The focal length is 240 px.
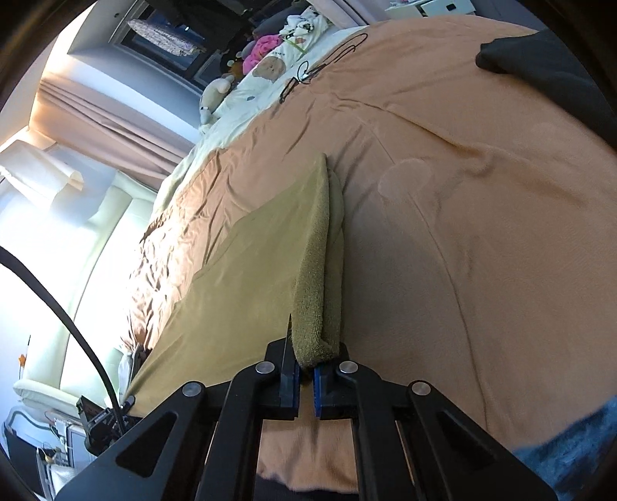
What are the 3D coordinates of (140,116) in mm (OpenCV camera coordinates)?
(-1176, -1000, 1254)

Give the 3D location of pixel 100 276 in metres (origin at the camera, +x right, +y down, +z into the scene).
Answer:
(-1.191, 0.111, 1.058)

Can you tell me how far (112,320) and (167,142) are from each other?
1242mm

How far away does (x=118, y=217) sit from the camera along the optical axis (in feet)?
4.49

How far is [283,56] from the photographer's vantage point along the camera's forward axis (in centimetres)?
120.1

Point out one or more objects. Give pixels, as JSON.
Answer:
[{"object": "garment", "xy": [239, 278]}, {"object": "dark cloth", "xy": [547, 65]}, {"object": "thin black cable", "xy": [319, 64]}]

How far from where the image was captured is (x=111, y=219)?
1317 millimetres

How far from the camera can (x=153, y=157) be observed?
1.44 metres

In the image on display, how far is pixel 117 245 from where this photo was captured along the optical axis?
1.25 metres

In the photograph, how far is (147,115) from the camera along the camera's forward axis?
4.208 feet

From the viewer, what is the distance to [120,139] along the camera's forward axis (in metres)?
1.25

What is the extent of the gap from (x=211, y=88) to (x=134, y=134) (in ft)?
2.11

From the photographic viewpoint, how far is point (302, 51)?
3.859 ft
